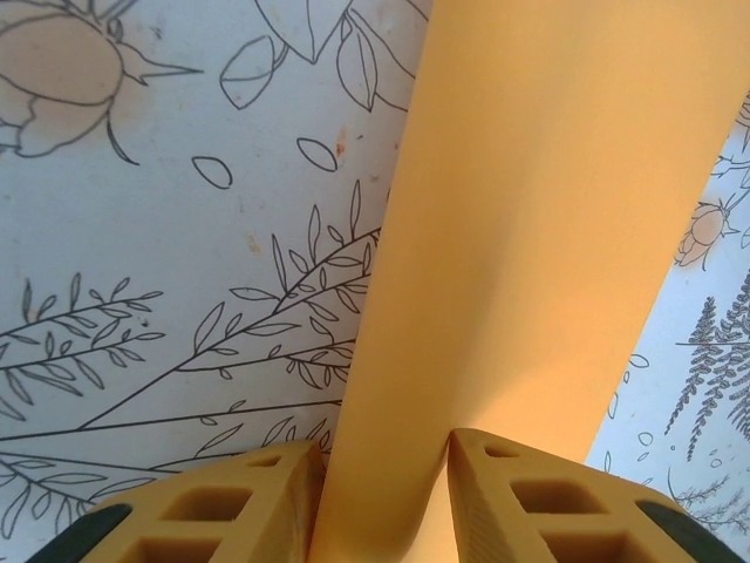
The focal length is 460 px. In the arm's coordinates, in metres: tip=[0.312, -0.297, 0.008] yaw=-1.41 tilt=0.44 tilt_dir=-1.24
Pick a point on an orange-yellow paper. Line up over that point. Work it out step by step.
Orange-yellow paper: pixel (568, 123)
Where the gripper would land: (379, 453)
Gap right in the picture ≈ 0.036 m
Gap up in the picture ≈ 0.062 m
Picture right, in the arm's axes = (cos(yaw), sin(yaw)) = (cos(-1.41), sin(-1.41)) = (0.160, -0.987)
Picture up, in the arm's axes = (-sin(yaw), cos(yaw)) = (0.987, 0.160)
Move = gap right · picture right + gap up · picture up = 0.036 · (0.160, -0.987) + 0.062 · (0.987, 0.160) = (0.067, -0.026) m
Target = tip + move = (0.312, -0.297) + (0.067, -0.026) = (0.379, -0.323) m
Length of the move = √(0.067² + (-0.026)²) = 0.072 m
Lined up already (within 0.02 m)? 0.072 ≥ 0.02, so no
